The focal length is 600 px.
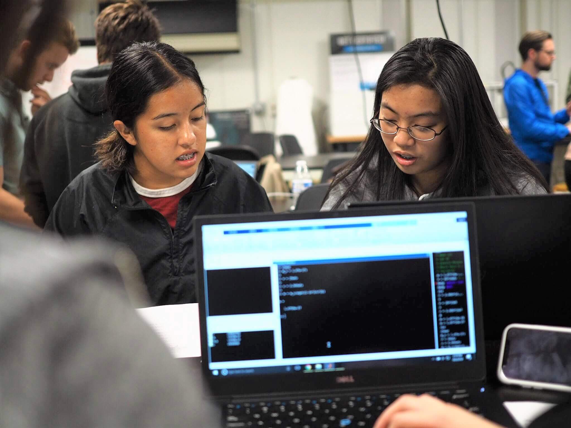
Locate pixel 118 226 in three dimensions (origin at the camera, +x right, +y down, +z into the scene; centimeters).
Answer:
(-45, 3, 164)

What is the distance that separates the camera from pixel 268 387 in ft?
3.17

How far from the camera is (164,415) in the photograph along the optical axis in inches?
13.5

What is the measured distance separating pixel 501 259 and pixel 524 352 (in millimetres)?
166

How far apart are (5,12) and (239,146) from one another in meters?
3.36

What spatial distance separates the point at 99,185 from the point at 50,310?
1.42 m

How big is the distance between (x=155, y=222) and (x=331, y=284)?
792 mm

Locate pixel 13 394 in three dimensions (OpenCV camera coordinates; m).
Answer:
(-0.14, 0.09, 0.31)

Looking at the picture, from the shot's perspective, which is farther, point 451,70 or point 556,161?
point 556,161

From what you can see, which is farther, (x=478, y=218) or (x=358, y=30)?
(x=358, y=30)

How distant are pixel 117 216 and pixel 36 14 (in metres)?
1.35

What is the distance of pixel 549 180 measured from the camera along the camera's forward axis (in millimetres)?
4688

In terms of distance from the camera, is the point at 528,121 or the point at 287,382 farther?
the point at 528,121

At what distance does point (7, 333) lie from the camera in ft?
1.02

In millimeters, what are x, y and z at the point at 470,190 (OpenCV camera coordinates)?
(467, -59, 1521)

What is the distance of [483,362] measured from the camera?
97 centimetres

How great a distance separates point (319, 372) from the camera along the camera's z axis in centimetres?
97

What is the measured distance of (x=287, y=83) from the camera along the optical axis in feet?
25.5

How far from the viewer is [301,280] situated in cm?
97

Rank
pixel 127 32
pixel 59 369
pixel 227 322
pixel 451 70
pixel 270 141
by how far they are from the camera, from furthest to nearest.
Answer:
pixel 270 141 → pixel 127 32 → pixel 451 70 → pixel 227 322 → pixel 59 369

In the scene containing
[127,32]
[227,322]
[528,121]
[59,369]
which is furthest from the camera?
[528,121]

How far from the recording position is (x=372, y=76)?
740cm

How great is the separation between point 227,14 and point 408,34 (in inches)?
190
